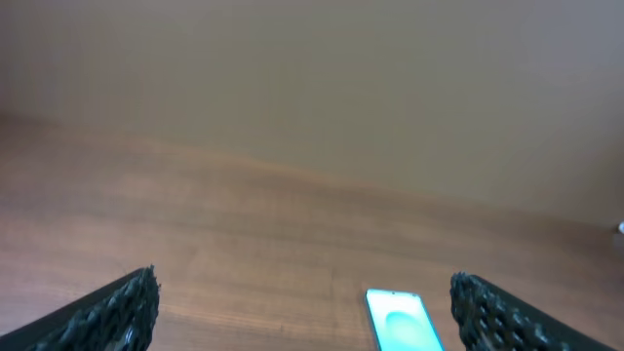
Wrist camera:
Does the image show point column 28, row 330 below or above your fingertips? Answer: Below.
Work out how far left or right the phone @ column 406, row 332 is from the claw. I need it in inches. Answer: right by 3.8
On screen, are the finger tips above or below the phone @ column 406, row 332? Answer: Above.
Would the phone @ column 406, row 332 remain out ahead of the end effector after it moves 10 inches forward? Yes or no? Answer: No.
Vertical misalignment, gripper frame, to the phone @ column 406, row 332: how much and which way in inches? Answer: down by 8.4
